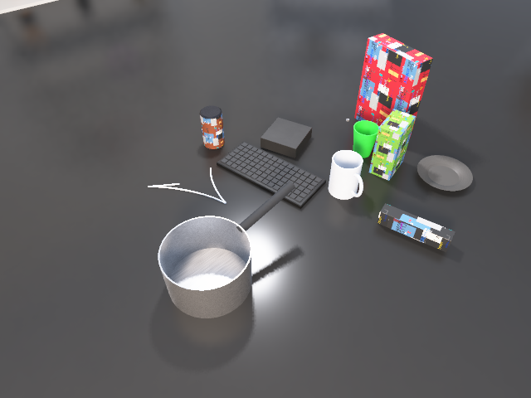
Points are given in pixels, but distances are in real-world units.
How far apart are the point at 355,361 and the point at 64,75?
1.48 meters

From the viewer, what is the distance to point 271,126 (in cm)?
137.7

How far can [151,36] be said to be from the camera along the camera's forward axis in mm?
1909

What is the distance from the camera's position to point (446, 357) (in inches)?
34.90

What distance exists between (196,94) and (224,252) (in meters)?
0.73

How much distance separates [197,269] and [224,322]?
155mm

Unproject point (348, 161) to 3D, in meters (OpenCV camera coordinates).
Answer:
(0.229, -0.104, 1.202)

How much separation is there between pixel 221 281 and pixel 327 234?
0.30 meters

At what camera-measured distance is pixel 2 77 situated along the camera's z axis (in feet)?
5.47

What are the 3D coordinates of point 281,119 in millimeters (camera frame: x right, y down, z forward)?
(52, -254, 1402)

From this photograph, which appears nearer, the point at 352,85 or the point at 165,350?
the point at 165,350

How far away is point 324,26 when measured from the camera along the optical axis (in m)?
1.97

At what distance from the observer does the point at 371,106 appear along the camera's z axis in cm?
138.1

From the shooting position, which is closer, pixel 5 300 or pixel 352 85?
pixel 5 300

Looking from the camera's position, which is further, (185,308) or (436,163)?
(436,163)

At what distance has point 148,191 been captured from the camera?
122.9 cm

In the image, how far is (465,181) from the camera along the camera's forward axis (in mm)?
1236
